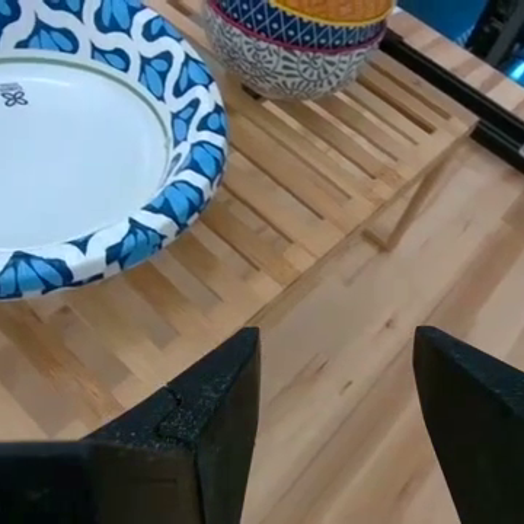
In terms of the image's left and right, which way does the patterned bowl near 299,42 go to reach the wide blue-and-white bowl near 16,146?
(a) left
(b) right
(a) left

The patterned bowl near 299,42 remains still. In the picture, must the wide blue-and-white bowl near 16,146 travel down or up to get to it?
(a) up
(b) down
(a) up

